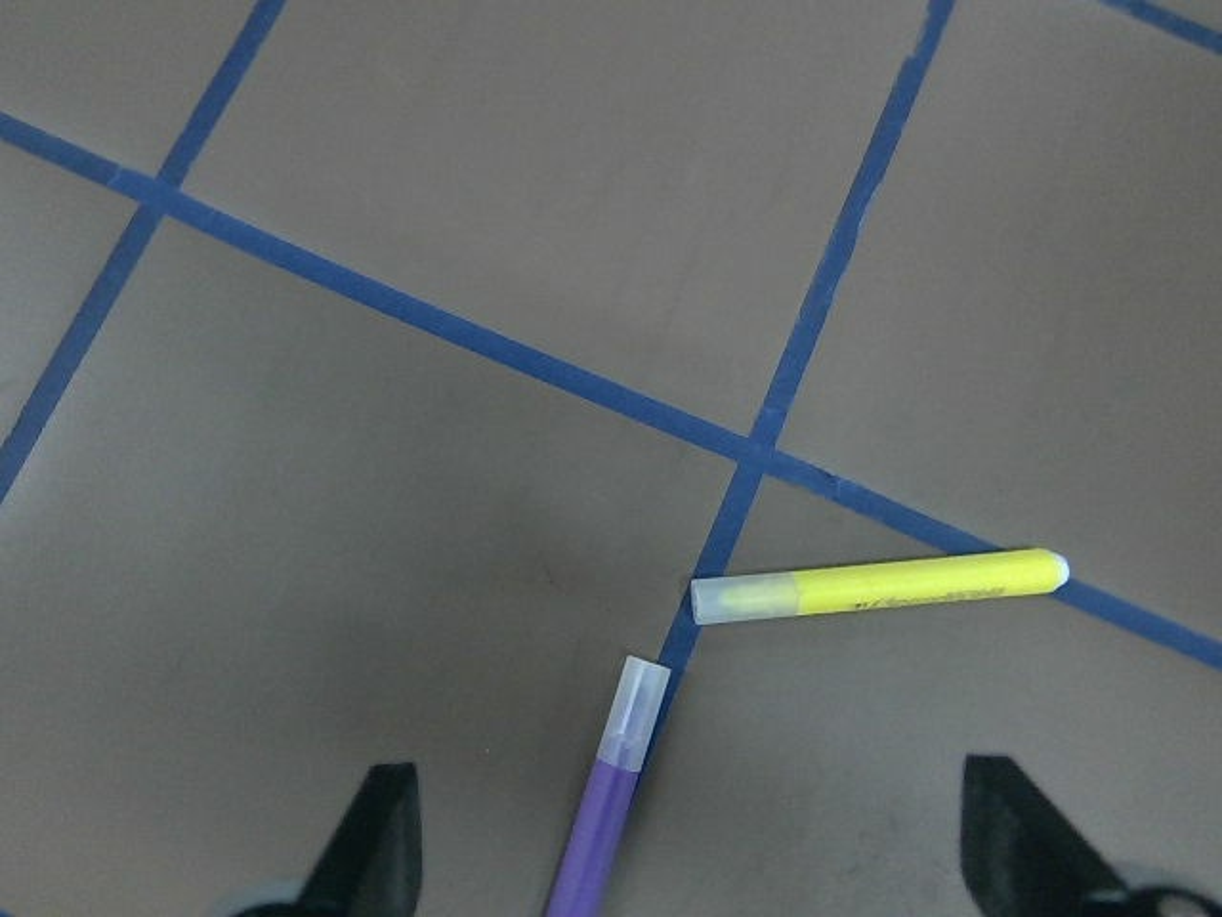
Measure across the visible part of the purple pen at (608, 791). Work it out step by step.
Real span ≈ 1.5 cm
Endpoints: (587, 785), (631, 799)
Span in the image = sqrt((631 - 587)^2 + (799 - 785)^2) = 46 px
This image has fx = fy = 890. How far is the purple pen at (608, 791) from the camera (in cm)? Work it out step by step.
Depth = focal length * real span / span in the image = 890 * 1.5 / 46 = 29.0 cm
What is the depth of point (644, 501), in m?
0.318
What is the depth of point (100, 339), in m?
0.317
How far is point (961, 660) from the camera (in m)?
0.314
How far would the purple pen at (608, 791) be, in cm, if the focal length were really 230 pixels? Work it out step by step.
Depth = focal length * real span / span in the image = 230 * 1.5 / 46 = 7.5 cm
